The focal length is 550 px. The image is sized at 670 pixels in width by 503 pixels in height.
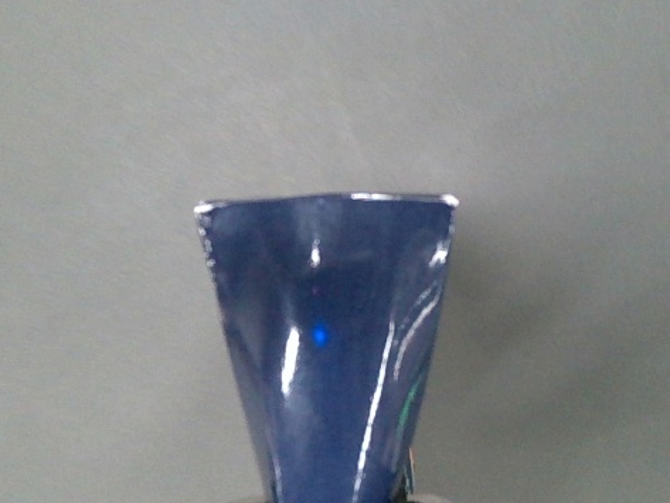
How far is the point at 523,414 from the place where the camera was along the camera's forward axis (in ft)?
0.859

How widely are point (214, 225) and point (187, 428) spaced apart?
7.53 inches

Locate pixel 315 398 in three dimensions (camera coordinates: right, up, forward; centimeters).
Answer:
(-0.4, -2.7, 9.9)

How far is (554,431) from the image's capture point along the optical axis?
262 mm

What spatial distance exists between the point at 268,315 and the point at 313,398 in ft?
0.061

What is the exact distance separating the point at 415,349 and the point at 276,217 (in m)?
0.039

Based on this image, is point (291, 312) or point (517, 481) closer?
point (291, 312)

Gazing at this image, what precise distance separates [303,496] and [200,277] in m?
0.182

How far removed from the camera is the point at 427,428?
0.874 ft

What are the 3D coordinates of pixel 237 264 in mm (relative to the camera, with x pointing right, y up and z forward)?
(-19, -3, 113)

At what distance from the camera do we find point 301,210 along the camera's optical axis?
0.113 m

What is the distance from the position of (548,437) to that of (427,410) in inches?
2.52

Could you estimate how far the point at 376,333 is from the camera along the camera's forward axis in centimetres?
10.5

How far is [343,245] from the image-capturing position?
0.111m

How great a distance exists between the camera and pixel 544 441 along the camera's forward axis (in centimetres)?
26.4

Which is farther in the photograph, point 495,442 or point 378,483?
point 495,442

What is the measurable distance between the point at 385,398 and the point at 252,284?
0.113 feet

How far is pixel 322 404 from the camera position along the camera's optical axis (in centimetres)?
9.9

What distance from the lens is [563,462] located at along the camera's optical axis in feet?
0.869

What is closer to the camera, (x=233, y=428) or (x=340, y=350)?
(x=340, y=350)

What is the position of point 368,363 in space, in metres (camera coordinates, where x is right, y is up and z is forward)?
(0.006, -0.021, 0.102)
